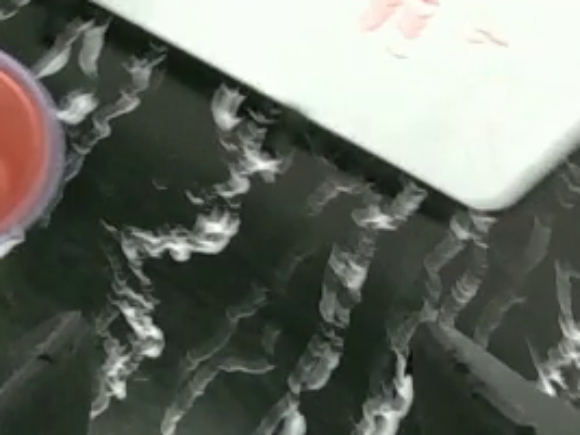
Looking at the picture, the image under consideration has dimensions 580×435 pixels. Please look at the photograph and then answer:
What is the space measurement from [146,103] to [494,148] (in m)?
0.202

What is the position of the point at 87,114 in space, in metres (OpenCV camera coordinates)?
(-0.115, -0.058, 0.478)

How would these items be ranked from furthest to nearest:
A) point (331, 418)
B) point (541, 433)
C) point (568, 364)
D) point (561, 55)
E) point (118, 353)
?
point (568, 364) → point (331, 418) → point (118, 353) → point (561, 55) → point (541, 433)

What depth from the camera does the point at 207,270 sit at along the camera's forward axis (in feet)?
1.609

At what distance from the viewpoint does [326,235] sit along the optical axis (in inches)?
20.33

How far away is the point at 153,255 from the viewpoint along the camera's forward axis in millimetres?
482

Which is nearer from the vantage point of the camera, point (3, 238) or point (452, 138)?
point (3, 238)

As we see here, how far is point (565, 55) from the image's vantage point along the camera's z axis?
1.446 ft

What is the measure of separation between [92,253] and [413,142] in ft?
0.637

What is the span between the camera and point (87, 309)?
46.7 centimetres

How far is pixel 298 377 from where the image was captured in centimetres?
50.2

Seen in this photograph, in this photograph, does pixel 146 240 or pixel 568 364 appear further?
pixel 568 364

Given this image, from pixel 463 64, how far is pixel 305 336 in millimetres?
181

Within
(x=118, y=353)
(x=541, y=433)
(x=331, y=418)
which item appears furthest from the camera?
(x=331, y=418)

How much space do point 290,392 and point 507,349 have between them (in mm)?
149

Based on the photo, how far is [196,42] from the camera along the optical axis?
471 mm

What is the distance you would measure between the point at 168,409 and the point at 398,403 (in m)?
0.142

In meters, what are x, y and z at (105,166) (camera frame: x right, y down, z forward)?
(-0.105, -0.029, 0.478)

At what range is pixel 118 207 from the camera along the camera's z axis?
1.568 feet

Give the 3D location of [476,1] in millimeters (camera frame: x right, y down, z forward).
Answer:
(93, -109, 428)

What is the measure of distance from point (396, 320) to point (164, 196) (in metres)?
0.162

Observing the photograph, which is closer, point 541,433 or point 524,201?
point 541,433

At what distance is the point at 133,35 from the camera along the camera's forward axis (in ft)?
1.612
